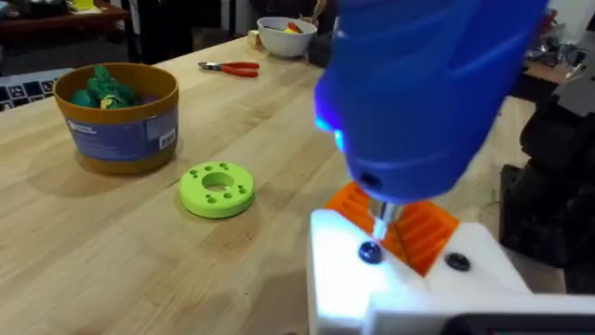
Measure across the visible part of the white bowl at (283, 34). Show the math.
True span ≈ 12.8 cm
Edge pixels: (259, 37), (311, 37)
Span in the image = 311 - 259 = 52 px
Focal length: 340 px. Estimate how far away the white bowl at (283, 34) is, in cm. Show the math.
Distance = focal length · true span / span in the image = 340 · 12.8 / 52 = 83.7 cm
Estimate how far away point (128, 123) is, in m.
0.374
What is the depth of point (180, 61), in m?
0.760
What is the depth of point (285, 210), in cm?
41.0
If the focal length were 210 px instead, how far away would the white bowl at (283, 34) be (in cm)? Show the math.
Distance = focal length · true span / span in the image = 210 · 12.8 / 52 = 51.7 cm
